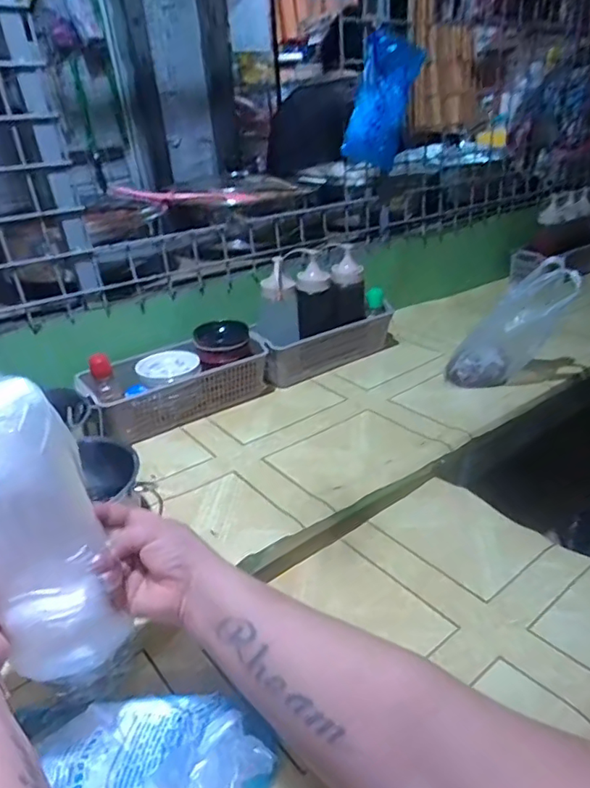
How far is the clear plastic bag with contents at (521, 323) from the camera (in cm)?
88.5
